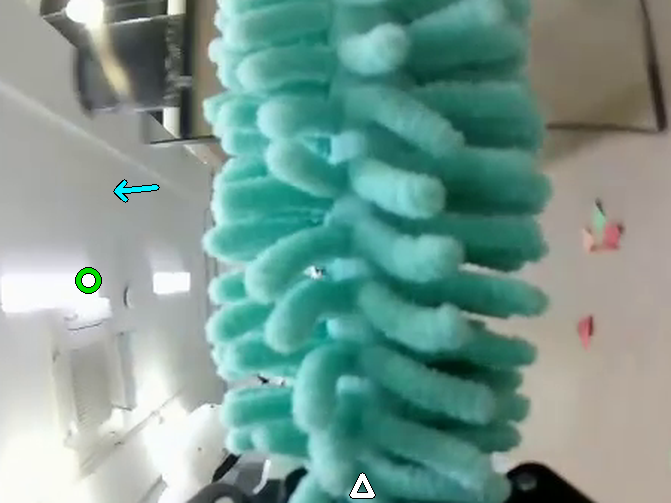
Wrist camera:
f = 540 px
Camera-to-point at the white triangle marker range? roughly 9.9 cm
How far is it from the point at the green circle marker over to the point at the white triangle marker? roughly 323.7 cm
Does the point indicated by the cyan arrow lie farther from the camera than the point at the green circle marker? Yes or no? yes
